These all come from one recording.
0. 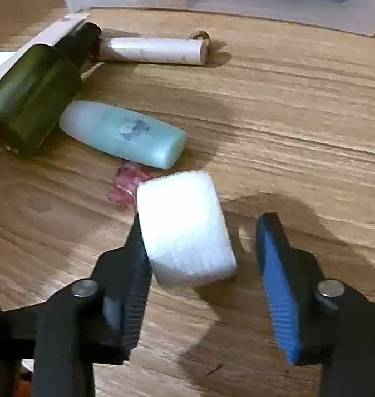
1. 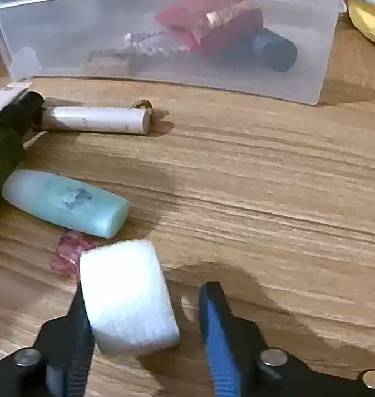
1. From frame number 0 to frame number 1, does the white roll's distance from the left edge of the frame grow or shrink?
shrink
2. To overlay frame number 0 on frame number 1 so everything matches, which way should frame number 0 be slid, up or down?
down
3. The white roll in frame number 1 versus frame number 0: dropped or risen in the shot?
dropped
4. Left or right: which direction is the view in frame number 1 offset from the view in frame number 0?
right
